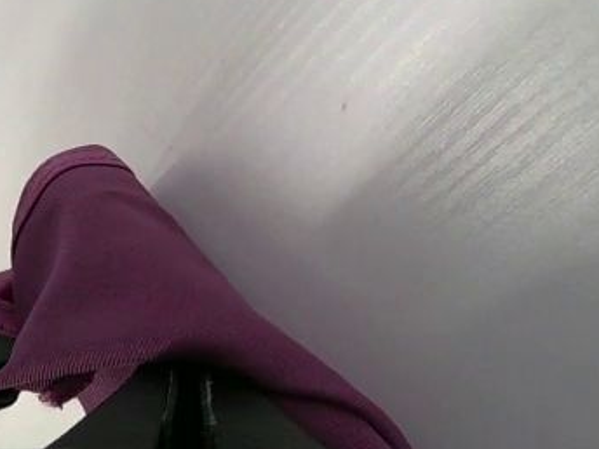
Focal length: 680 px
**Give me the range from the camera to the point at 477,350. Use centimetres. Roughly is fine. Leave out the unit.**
12

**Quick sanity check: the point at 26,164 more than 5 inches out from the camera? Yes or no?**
yes

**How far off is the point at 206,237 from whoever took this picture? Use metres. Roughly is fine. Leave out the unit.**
0.16

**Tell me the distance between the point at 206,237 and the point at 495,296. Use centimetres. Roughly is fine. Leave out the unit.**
7

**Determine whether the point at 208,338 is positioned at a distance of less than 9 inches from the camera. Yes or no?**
yes

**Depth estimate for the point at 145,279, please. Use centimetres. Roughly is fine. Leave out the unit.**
12

